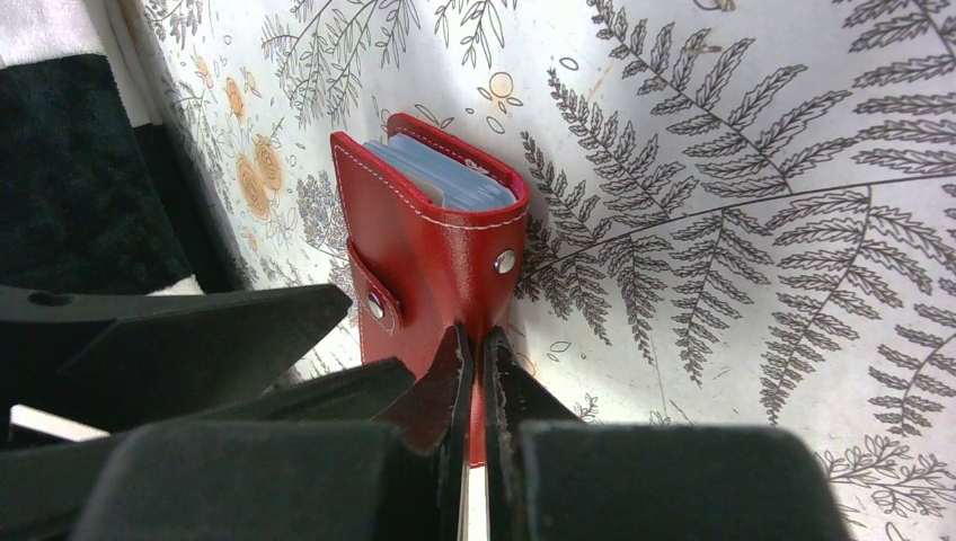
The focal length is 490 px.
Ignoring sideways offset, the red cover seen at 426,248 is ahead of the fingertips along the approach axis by 0.006 metres.
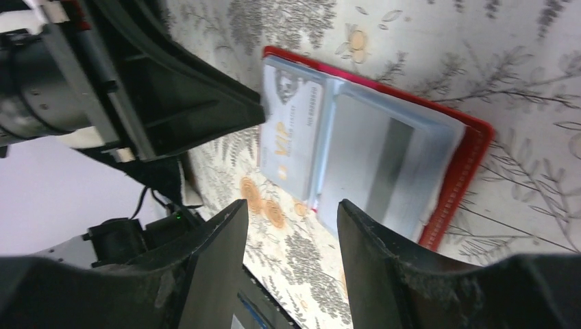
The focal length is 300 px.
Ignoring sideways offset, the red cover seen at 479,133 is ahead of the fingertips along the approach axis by 0.007 metres.
